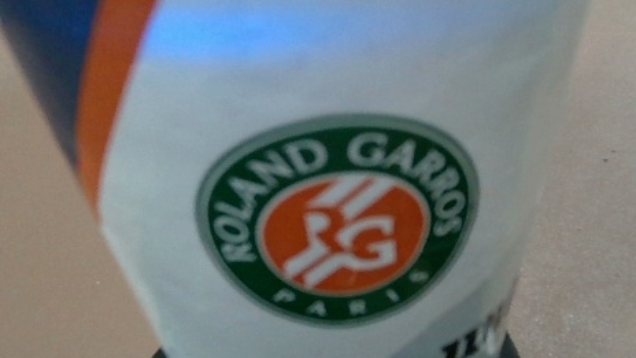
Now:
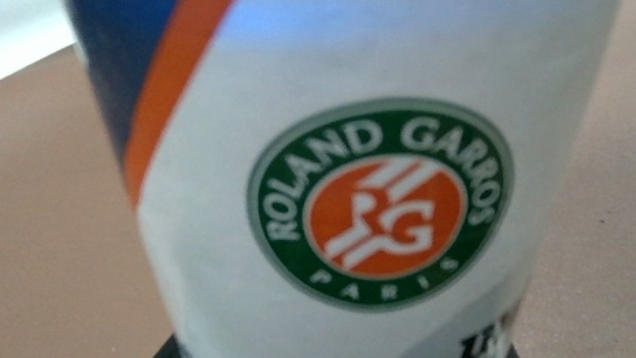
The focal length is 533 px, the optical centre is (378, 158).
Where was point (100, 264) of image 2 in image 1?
[84, 201]
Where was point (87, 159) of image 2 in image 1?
hidden
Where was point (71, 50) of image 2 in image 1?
out of view
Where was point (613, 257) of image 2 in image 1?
[616, 194]
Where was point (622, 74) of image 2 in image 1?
[629, 17]
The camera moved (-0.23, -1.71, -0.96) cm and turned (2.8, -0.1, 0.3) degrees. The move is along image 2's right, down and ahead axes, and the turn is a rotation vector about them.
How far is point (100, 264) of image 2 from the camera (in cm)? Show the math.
In image 1: (84, 201)
Lens distortion: small
With the camera's turn undone = (84, 201) rotated by (-2.8, 0.1, -0.3) degrees = (84, 229)
Parallax in y = 229 - 264 = -35 px
Pixels from centre = 229 - 158 = 71 px
Depth = (focal length * move down - pixels from centre * move ahead) / parallax = (533 * (-1.71) - 71 * (-0.96)) / (-35) = (-911.43 - (-68.16)) / (-35) = -843.27 / (-35) = 24.1 cm
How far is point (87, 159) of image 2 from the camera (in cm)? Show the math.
In image 1: hidden, so can't triangulate
Estimated depth ≈ 29.8 cm
